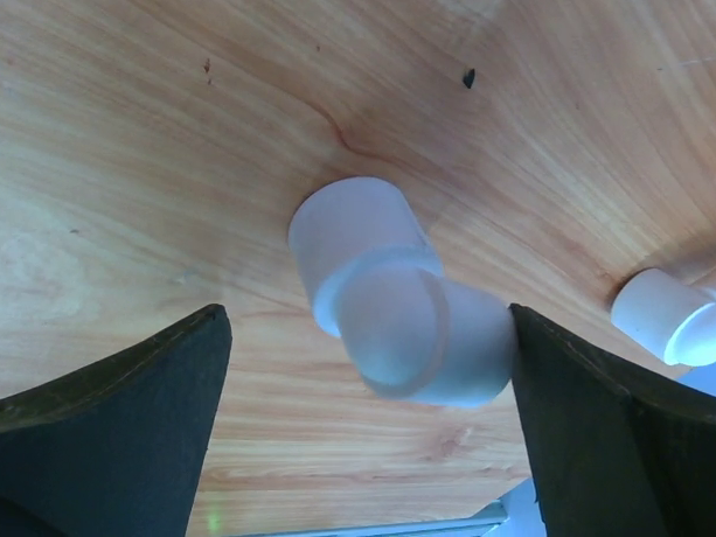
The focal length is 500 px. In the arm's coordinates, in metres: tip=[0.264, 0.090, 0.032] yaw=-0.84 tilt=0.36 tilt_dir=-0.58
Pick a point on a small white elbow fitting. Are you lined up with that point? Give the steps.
Small white elbow fitting: pixel (389, 292)
Spot straight below the gripper: (345, 314)
Offset right in the picture: about 0.006 m
Offset up in the picture: about 0.028 m
Picture right, in the arm's axes = (cos(yaw), sin(yaw)) = (cos(-0.84), sin(-0.84)) = (0.667, -0.745)
Picture up, in the arm's axes = (-sin(yaw), cos(yaw)) = (0.745, 0.667)
Move = offset right * picture right + offset up * picture up = 0.006 * (0.667, -0.745) + 0.028 * (0.745, 0.667) = (0.025, 0.014) m
New position = tip + move = (0.264, 0.090) + (0.025, 0.014) = (0.289, 0.104) m
Distance to move = sqrt(0.025^2 + 0.014^2) = 0.029 m
Lined up (within 0.02 m)? 0.029 >= 0.02, so no
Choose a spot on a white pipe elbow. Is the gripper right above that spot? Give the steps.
White pipe elbow: pixel (704, 315)
Spot straight below the gripper: (345, 314)
Offset right in the picture: about 0.152 m
Offset up in the picture: about -0.050 m
Picture right, in the arm's axes = (cos(yaw), sin(yaw)) = (cos(-0.84), sin(-0.84)) = (0.667, -0.745)
Picture up, in the arm's axes = (-sin(yaw), cos(yaw)) = (0.745, 0.667)
Move = offset right * picture right + offset up * picture up = 0.152 * (0.667, -0.745) + (-0.050) * (0.745, 0.667) = (0.064, -0.147) m
New position = tip + move = (0.264, 0.090) + (0.064, -0.147) = (0.328, -0.057) m
Distance to move = sqrt(0.064^2 + (-0.147)^2) = 0.160 m
Lined up (within 0.02 m)? 0.160 >= 0.02, so no
